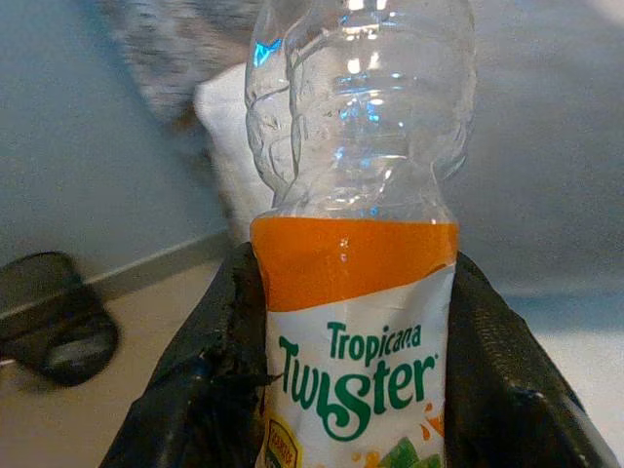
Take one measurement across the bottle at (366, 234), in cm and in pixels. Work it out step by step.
Physical size ≈ 3.8 cm
Endpoints: (251, 234), (457, 234)
Size in the image = 457 - 251 = 206 px
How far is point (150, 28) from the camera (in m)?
0.634
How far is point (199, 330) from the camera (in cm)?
6.3
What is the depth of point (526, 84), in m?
0.247
